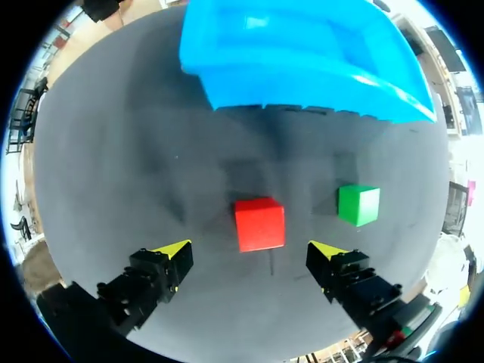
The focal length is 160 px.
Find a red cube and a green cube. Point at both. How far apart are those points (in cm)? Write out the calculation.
Red cube: at (259, 217), depth ≈ 9.6 cm
Green cube: at (358, 202), depth ≈ 10.4 cm
Offset in the image plane ≈ 8.0 cm
Depth offset = 10.4 − 9.6 = 0.8 cm
Total distance = √(offset in the image plane² + depth offset²) = √(8.0² + 0.8²) = 8.0 cm
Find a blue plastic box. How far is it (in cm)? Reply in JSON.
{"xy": [246, 48], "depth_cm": 4.1}
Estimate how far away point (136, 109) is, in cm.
10.1
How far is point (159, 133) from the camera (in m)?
0.107
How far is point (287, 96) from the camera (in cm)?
9.1
